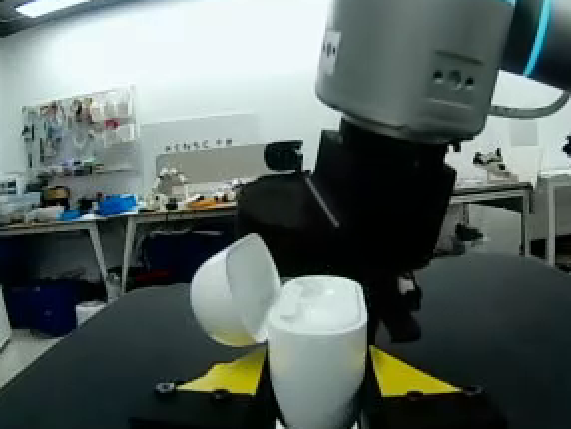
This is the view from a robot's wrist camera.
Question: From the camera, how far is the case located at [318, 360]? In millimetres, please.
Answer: 90 mm.

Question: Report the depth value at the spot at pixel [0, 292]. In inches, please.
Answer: 91.4 in.

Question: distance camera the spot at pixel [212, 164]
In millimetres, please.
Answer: 3071 mm.

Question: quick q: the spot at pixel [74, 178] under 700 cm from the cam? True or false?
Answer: True.

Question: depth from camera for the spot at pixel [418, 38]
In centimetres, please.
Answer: 16.3 cm.

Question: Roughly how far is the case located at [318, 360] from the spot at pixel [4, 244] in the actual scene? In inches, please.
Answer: 134.0 in.

